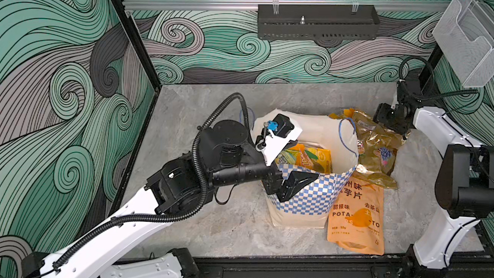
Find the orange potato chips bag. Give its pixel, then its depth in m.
(358, 202), 0.866 m
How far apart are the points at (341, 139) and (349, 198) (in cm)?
31.0
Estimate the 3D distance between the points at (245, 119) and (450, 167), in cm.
40.0
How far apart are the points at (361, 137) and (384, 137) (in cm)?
8.1
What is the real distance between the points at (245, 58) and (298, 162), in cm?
52.6
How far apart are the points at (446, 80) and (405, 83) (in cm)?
46.7
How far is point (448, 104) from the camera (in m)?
1.10
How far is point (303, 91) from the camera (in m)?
1.24
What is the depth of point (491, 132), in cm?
88.6
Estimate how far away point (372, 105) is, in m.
1.18
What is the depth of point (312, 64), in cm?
122.3
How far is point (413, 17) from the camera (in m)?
1.05
